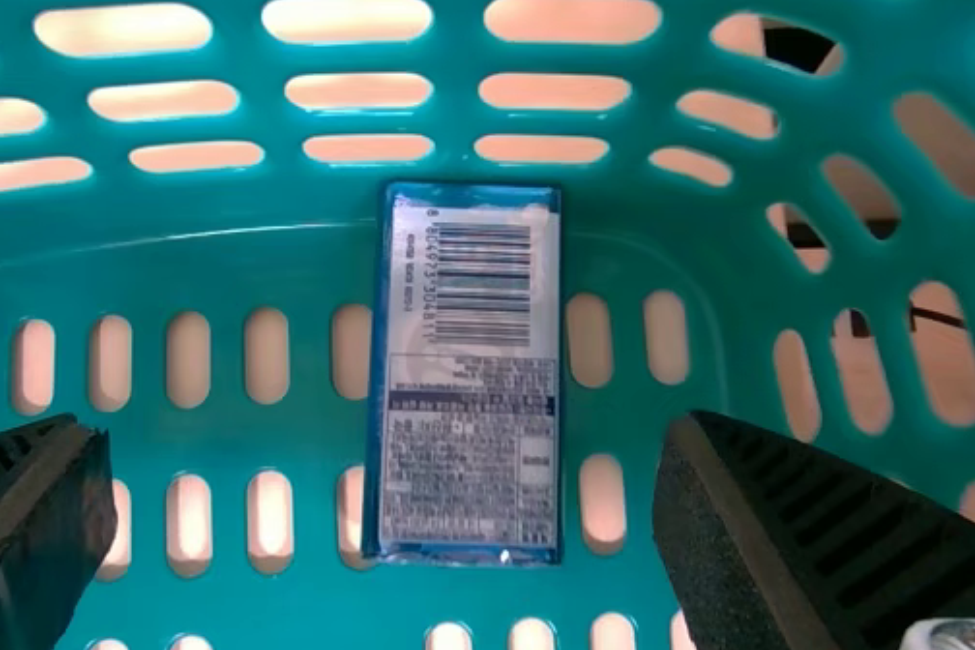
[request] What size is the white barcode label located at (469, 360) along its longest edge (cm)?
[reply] 6.8 centimetres
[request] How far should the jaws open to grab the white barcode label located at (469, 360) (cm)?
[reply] 3.5 centimetres
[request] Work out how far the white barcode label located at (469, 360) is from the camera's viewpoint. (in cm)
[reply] 14.9 centimetres
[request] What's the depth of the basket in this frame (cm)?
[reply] 17.3 centimetres
